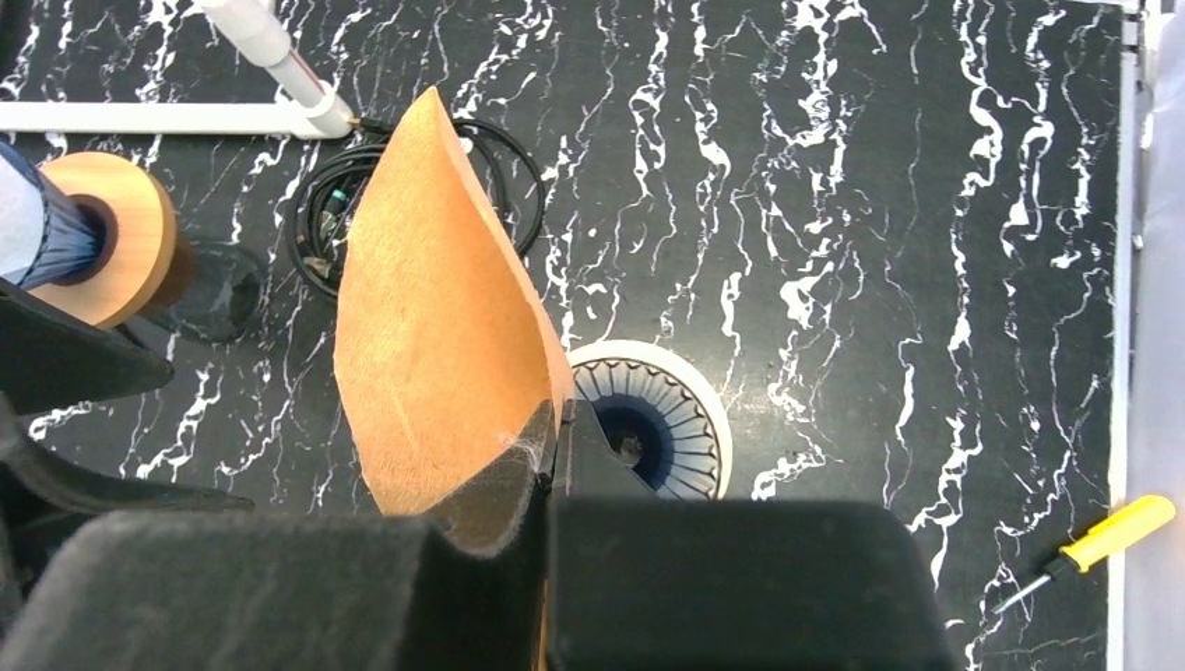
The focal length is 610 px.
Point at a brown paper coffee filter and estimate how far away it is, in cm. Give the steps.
Pixel: (450, 362)
Endpoints: (337, 344), (516, 255)
Span in the image = sqrt((516 - 337)**2 + (344 - 255)**2) = 200 px
Actual span ~ 4.5 cm
Distance from the camera = focal length * actual span / span in the image = 610 * 4.5 / 200 = 13.7 cm
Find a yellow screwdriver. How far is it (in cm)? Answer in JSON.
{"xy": [1149, 510], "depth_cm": 42.1}
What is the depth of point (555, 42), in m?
0.539
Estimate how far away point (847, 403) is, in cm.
46.4
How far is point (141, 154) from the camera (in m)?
0.552
